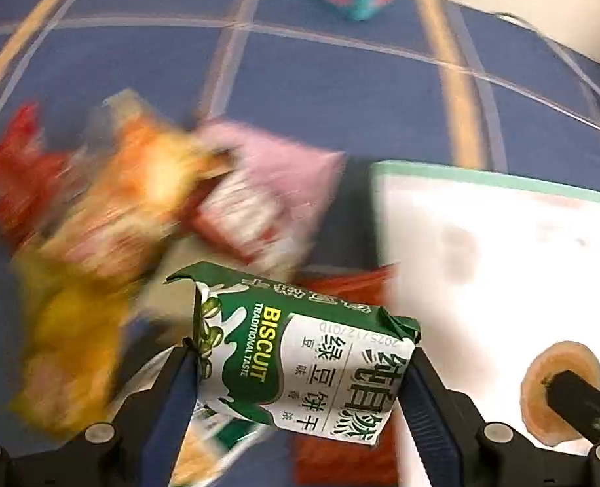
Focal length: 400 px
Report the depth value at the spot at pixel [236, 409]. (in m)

0.109 metres

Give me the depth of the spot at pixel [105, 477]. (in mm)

59 millimetres

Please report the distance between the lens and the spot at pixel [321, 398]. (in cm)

10.6 centimetres

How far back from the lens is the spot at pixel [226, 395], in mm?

108 millimetres

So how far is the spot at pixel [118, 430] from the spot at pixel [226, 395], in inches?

1.7 inches

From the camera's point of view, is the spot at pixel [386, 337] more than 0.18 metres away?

No

